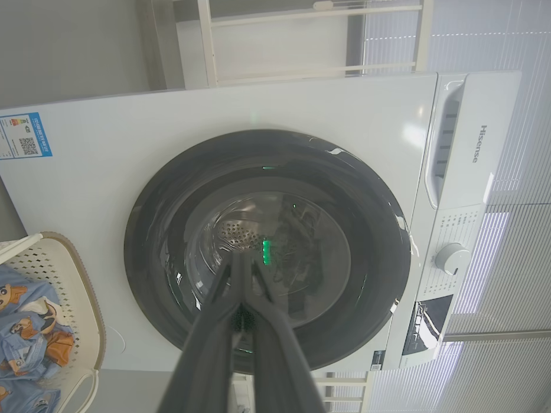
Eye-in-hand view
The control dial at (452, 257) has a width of 2 in.
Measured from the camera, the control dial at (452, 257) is 18 in away.
